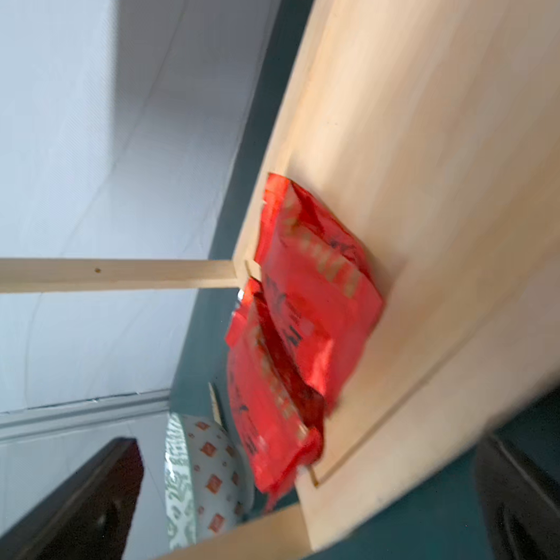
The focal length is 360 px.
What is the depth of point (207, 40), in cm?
29.9
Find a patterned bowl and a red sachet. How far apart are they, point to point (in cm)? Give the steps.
Patterned bowl: at (208, 480), depth ~ 25.3 cm
Red sachet: at (326, 301), depth ~ 14.2 cm
Gap across the image ~ 15.0 cm
Depth gap = 25.3 - 14.2 = 11.1 cm
Distance = sqrt(gap across the image**2 + depth gap**2) = sqrt(15.0**2 + 11.1**2) = 18.7 cm
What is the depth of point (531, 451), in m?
0.111
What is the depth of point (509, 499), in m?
0.078
